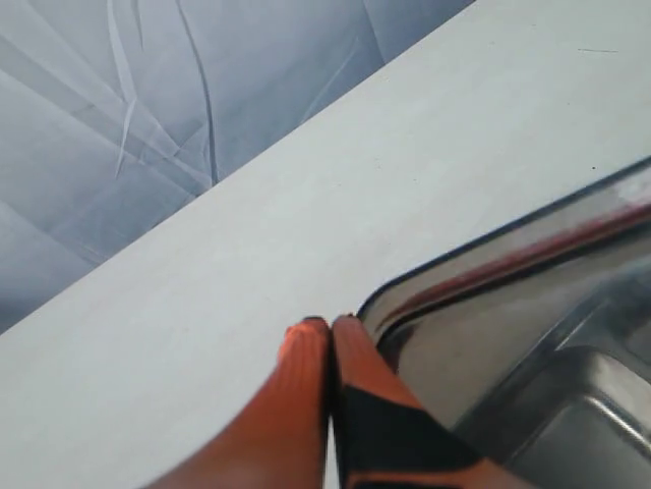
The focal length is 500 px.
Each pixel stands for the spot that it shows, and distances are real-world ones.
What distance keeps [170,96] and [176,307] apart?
8.47 inches

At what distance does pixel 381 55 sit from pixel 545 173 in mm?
291

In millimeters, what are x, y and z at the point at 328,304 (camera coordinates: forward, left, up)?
(357, -3, -58)

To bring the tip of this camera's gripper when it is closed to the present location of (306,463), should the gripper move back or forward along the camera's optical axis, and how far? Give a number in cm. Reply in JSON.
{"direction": "back", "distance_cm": 5.6}

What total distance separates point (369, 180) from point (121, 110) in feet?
0.829

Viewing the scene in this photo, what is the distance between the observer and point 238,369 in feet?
1.155

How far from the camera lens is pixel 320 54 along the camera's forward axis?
1.781 feet

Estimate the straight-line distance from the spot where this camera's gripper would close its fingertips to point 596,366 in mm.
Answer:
187

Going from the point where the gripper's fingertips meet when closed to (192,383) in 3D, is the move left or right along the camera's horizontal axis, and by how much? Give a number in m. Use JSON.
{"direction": "left", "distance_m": 0.095}

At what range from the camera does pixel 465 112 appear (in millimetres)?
419

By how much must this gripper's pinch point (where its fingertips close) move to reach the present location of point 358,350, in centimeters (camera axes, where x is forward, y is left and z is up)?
(-2.3, -0.5, 0.7)

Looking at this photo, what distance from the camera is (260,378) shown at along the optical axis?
0.342m

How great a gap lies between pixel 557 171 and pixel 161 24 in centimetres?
35.3

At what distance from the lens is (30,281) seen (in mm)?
549

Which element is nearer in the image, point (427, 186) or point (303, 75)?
point (427, 186)

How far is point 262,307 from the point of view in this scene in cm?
37.5

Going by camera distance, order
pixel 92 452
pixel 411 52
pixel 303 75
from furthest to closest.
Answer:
pixel 303 75
pixel 411 52
pixel 92 452

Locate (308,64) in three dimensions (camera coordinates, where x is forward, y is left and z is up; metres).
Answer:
(0.544, 0.017, 0.171)

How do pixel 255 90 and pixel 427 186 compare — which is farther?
pixel 255 90

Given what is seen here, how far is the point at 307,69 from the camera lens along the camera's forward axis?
0.547 meters

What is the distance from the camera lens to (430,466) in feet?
0.204

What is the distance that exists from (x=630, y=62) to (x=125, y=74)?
42.5 centimetres

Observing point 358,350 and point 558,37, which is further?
point 558,37

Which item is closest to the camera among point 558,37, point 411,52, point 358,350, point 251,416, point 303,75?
point 251,416

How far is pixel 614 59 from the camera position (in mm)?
397

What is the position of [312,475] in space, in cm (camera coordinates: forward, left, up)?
(6.1, 0.1, -3.0)

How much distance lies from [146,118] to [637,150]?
422mm
